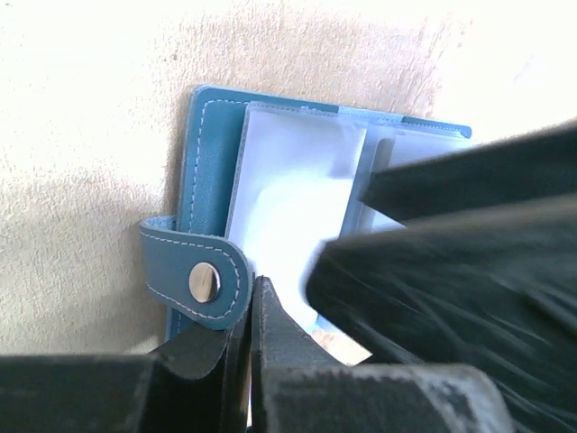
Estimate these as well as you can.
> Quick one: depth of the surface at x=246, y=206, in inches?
5.2 in
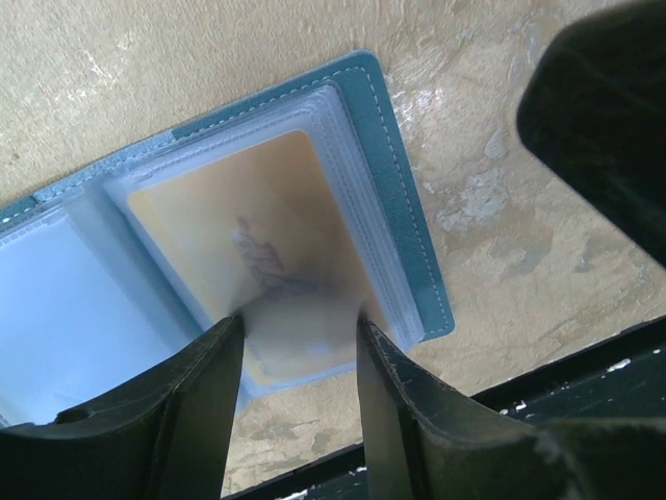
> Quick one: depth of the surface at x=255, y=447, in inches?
7.8 in
